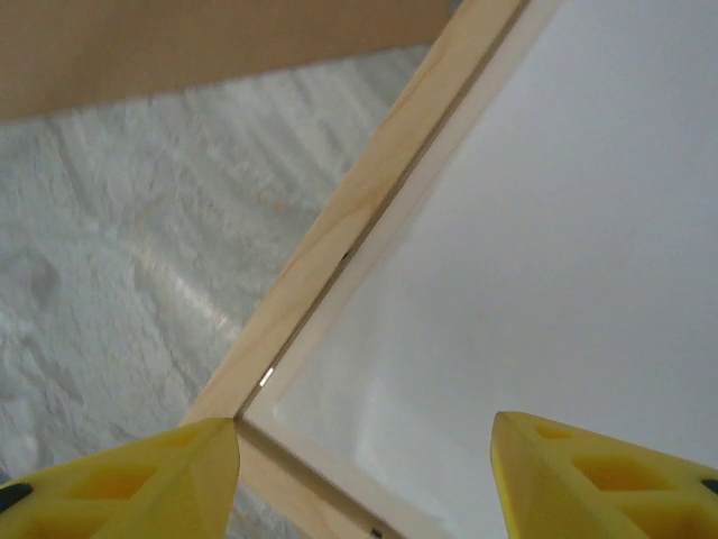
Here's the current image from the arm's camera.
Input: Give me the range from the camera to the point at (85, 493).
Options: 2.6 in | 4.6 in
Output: 2.6 in
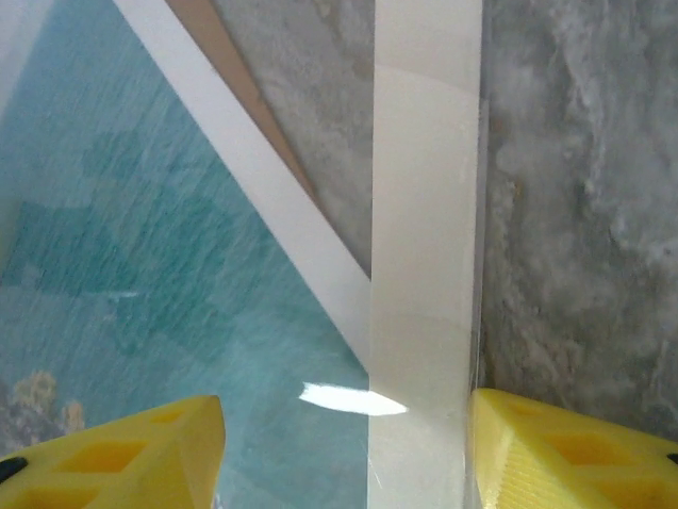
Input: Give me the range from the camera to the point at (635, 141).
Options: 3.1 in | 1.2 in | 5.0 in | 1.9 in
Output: 3.1 in
